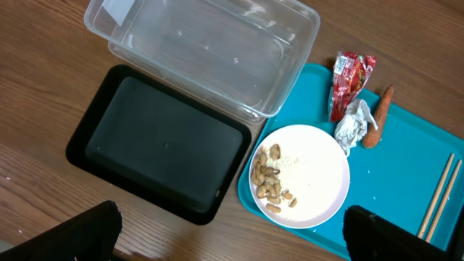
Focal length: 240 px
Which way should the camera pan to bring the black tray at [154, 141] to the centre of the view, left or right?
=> left
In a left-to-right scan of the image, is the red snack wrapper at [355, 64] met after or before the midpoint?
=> after
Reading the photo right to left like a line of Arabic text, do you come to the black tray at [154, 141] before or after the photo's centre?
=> after
